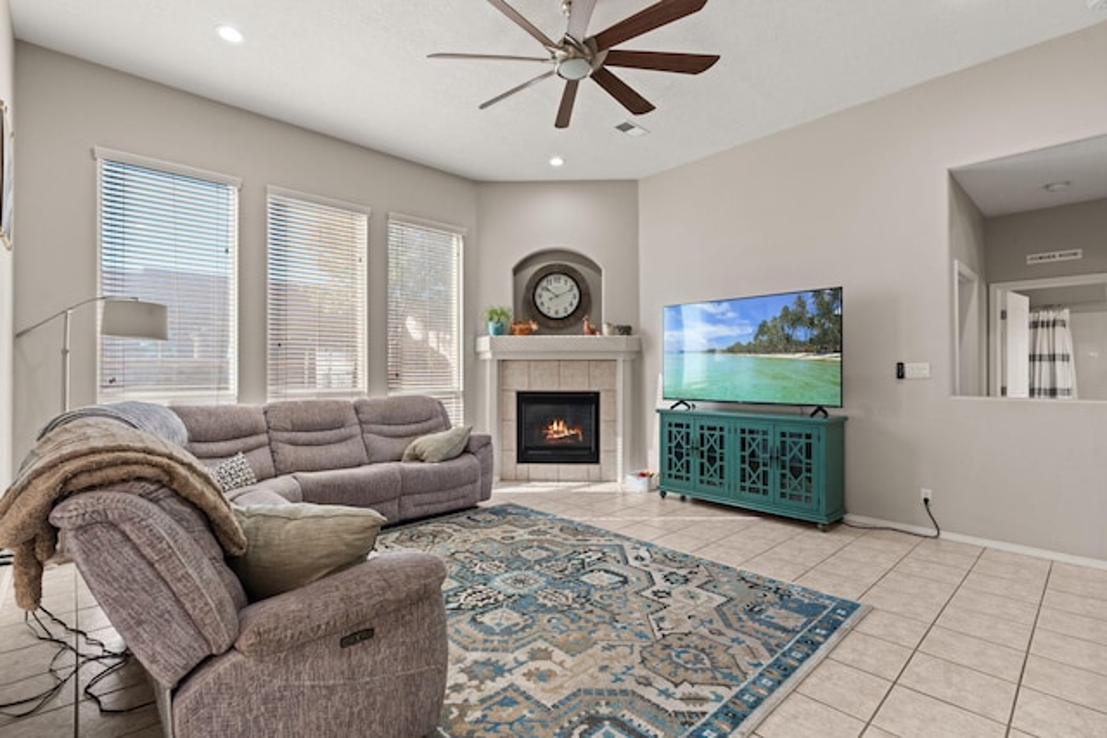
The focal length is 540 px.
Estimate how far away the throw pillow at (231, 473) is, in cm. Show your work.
Edge pixels: (216, 482), (251, 465)
True size ~ 25.1 cm
Size in the image = sqrt((251 - 216)**2 + (482 - 465)**2) = 39 px
Distance = focal length * true size / size in the image = 540 * 25.1 / 39 = 347.5 cm
